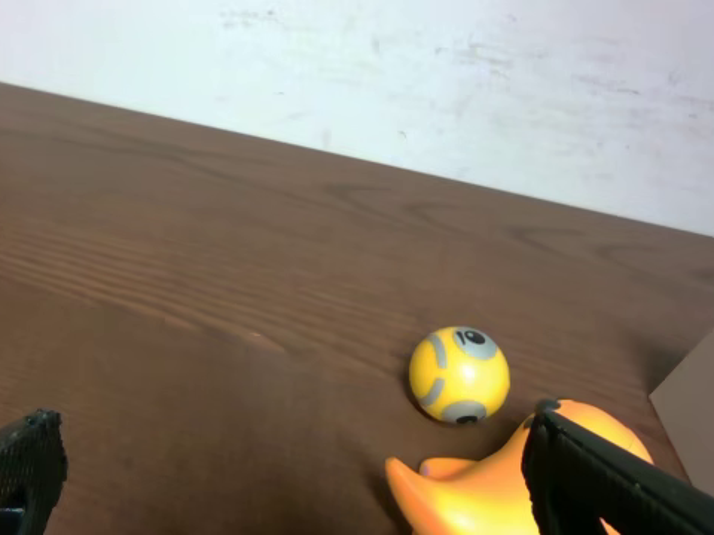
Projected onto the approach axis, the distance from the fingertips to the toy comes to 7.7 centimetres.
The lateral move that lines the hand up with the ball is 9.8 centimetres to the right.
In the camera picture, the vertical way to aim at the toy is down.
